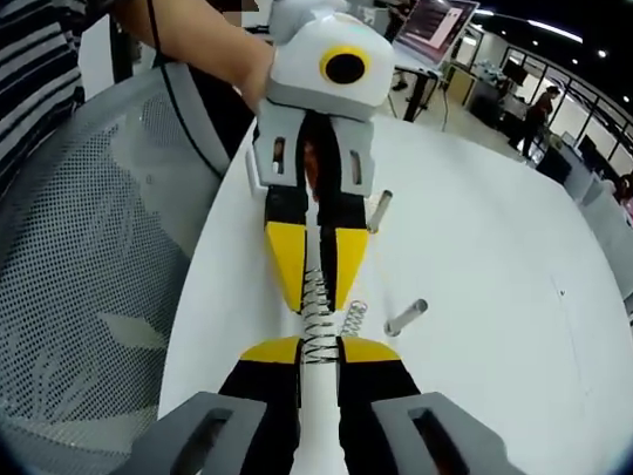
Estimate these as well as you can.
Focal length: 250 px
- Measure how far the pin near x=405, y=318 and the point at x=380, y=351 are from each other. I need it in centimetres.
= 11.4
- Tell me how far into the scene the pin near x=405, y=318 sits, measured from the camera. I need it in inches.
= 7.5
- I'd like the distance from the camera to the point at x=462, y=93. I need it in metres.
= 3.315
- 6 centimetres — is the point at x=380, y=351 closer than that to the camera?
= nope
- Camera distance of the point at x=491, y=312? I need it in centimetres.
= 24.4
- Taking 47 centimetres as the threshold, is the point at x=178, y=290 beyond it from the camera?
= nope
